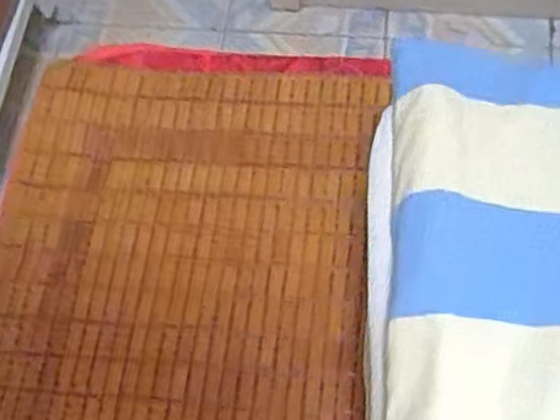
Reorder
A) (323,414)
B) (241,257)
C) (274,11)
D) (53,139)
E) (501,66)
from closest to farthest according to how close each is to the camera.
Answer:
(501,66)
(323,414)
(241,257)
(53,139)
(274,11)

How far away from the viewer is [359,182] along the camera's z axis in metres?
0.707

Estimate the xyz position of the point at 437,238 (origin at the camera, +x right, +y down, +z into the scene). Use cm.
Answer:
(10.2, 1.8, 46.9)

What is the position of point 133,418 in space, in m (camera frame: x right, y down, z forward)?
(-0.123, 0.175, 0.625)

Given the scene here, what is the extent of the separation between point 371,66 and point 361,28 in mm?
711

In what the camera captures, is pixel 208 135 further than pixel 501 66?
Yes

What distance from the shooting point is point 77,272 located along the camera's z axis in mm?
691

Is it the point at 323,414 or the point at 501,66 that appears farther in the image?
the point at 323,414

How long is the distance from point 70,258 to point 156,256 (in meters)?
0.078

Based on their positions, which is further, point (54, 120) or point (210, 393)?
point (54, 120)

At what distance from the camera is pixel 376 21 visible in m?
1.441

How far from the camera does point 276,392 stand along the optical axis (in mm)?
630

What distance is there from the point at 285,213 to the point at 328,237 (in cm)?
4.8

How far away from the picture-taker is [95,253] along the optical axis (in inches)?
27.53

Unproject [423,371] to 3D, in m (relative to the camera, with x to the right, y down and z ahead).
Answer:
(0.079, 0.089, 0.397)

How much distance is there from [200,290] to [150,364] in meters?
0.078

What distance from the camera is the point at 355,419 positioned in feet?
1.991

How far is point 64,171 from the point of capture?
0.739m

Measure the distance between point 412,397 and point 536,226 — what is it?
145 millimetres

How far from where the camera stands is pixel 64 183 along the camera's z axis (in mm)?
737

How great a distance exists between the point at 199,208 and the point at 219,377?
16.1cm

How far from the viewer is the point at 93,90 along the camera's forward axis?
2.527ft

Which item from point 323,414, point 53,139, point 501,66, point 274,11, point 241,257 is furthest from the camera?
point 274,11
